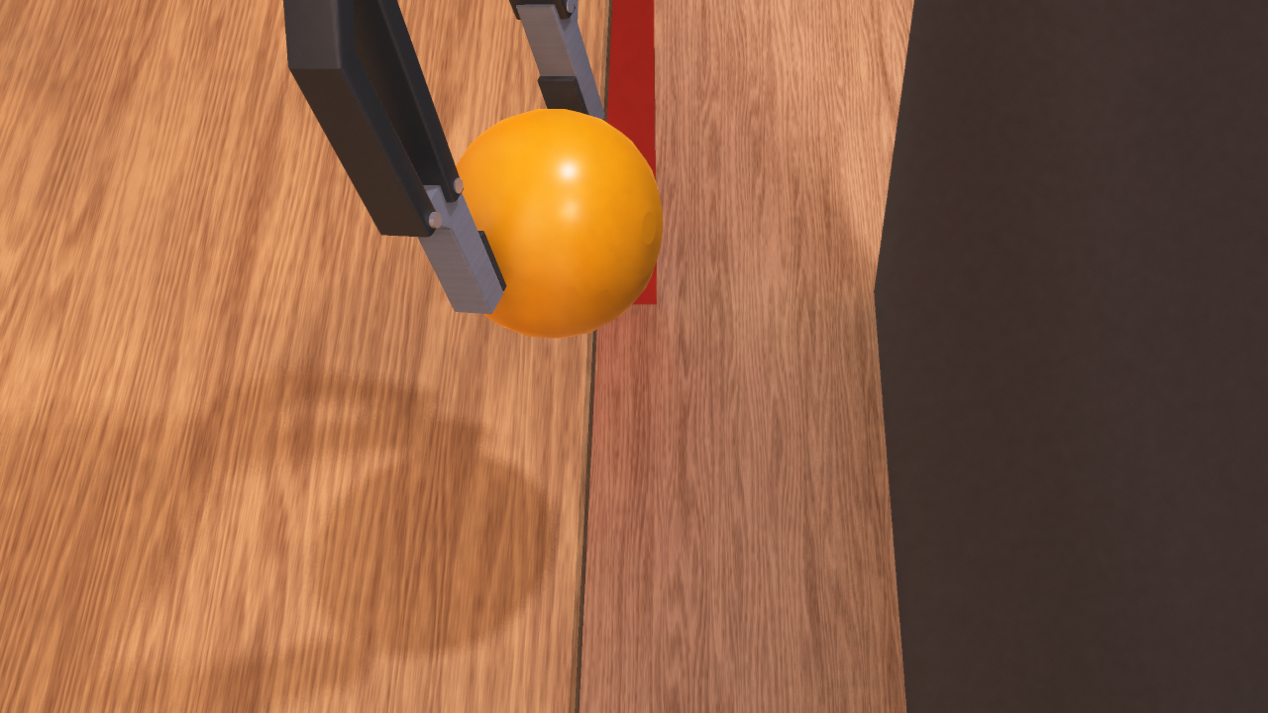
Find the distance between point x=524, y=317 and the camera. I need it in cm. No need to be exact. approx. 55 centimeters
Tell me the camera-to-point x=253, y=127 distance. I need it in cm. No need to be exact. approx. 81 centimeters
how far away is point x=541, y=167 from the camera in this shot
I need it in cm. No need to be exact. approx. 54 centimeters
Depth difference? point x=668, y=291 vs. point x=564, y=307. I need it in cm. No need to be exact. approx. 127 centimeters
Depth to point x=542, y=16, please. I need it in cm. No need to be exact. approx. 56 centimeters
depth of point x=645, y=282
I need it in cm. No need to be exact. approx. 57 centimeters
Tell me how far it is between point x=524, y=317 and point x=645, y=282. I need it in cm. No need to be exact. approx. 4 centimeters
